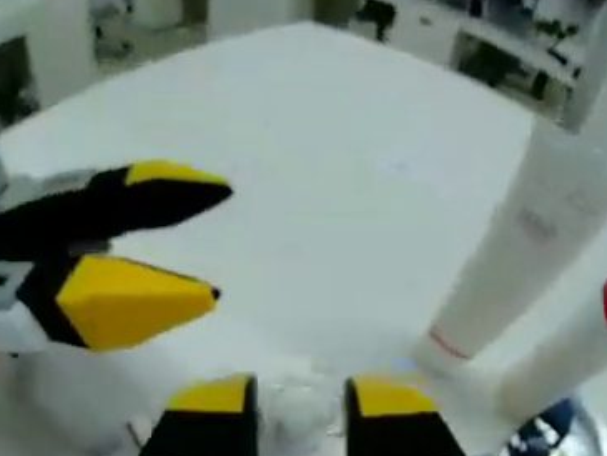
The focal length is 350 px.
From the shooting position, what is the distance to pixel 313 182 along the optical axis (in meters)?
0.38

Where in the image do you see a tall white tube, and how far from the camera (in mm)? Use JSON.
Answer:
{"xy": [511, 267], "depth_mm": 163}

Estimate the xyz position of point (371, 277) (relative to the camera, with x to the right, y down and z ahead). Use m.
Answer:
(0.058, 0.042, 0.298)

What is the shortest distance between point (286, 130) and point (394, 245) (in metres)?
0.21

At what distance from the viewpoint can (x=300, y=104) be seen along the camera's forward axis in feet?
1.67

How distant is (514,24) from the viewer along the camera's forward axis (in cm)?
266.3

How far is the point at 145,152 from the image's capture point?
375 millimetres

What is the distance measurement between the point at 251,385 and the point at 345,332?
0.533 ft

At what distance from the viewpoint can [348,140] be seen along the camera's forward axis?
0.45 meters

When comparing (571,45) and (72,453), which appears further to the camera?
(571,45)

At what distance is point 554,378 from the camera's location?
0.571 ft

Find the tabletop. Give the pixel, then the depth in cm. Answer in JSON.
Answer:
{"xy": [328, 142], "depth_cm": 44.1}

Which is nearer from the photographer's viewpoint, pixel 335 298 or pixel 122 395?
pixel 122 395

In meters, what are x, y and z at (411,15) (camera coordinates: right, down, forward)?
(0.675, -1.325, 1.850)

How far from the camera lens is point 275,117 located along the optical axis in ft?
1.53

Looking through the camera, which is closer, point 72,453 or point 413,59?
point 72,453

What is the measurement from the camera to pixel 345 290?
284 millimetres

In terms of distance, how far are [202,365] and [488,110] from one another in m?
0.72

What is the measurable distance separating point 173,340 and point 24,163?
1.040ft
